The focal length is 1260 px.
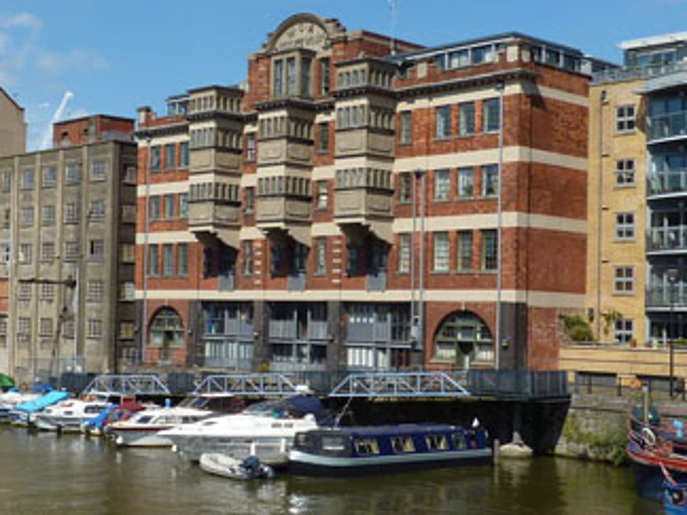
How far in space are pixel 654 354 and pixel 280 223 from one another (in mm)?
23611

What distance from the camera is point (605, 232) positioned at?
68.3 m

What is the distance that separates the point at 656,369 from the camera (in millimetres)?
62114

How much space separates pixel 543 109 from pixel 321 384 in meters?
18.7

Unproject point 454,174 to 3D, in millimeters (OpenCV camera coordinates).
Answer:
(5965, -4486, 69570)

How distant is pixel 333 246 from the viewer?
75.0 meters

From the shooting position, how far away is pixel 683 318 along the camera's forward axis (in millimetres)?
64285

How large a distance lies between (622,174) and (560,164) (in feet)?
10.6

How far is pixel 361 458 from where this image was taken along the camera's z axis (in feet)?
175

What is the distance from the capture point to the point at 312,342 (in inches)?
2969

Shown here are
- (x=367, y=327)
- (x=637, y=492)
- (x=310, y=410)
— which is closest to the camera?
(x=637, y=492)

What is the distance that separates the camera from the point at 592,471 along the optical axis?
5767cm

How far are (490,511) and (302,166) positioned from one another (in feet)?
113

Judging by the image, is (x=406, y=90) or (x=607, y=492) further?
(x=406, y=90)

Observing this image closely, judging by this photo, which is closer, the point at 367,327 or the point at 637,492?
the point at 637,492

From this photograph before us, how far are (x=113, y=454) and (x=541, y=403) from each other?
21017 mm

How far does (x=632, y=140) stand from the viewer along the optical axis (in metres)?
67.2

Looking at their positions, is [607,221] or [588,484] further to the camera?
[607,221]

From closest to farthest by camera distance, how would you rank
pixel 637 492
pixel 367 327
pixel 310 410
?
pixel 637 492 < pixel 310 410 < pixel 367 327

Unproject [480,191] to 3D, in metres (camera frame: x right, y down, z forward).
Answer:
(7.17, -3.48, 68.11)

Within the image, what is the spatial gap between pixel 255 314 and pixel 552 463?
2513 centimetres

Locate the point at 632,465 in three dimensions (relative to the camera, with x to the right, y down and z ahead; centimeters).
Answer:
(1183, 859, 5333)

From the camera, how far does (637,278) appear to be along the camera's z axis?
66.6 meters
